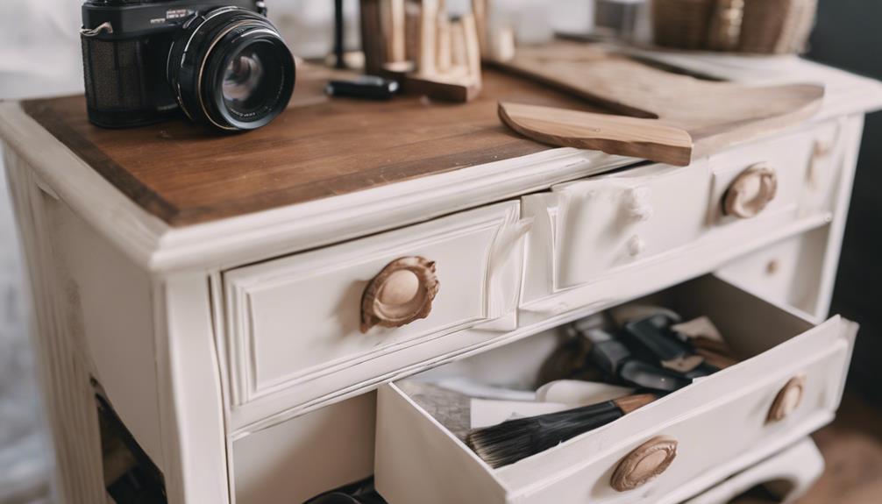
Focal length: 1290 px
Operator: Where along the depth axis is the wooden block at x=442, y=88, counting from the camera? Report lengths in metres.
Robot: Close to 0.971 metres.
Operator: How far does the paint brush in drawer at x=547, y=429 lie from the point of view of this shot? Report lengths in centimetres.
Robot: Estimated at 87.2 centimetres.
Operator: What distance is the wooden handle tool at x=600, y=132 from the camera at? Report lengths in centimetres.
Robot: The depth is 85.8 centimetres.
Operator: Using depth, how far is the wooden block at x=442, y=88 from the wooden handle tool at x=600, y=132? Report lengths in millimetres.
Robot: Best guess: 160 millimetres.
